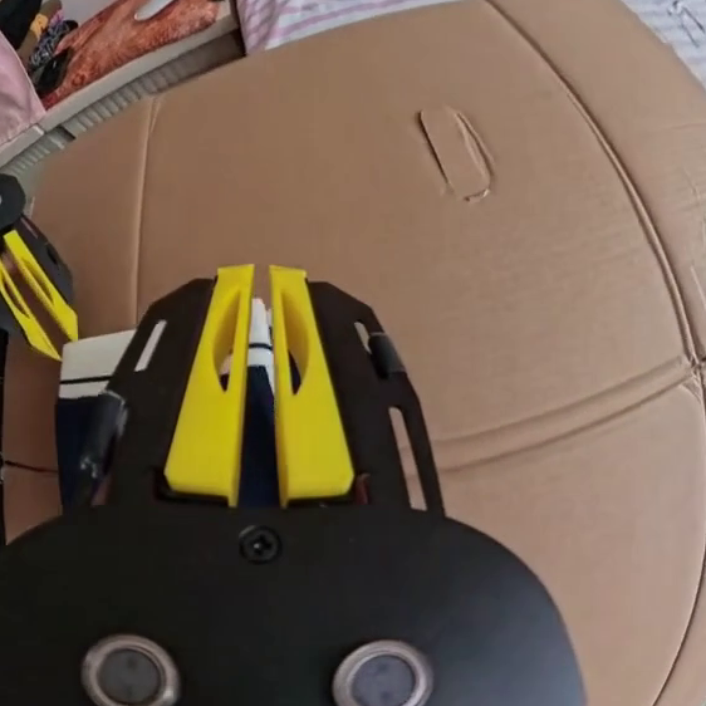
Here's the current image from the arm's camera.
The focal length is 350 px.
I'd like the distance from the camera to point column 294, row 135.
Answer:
~35.0 centimeters
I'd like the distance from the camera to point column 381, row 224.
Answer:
~31.9 centimeters
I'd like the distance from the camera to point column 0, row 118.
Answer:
~52.7 centimeters
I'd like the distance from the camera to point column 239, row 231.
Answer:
~33.7 centimeters
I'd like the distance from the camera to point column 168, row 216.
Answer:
~35.3 centimeters
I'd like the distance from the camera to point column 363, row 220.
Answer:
~32.2 centimeters
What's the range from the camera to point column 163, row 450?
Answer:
~6.3 centimeters
